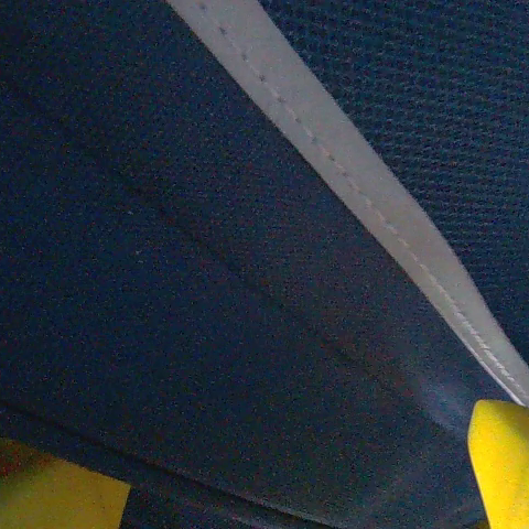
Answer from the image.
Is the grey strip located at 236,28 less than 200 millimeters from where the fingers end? yes
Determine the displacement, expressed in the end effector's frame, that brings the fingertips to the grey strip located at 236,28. left: 11 millimeters / up: 75 millimeters / forward: 5 millimeters
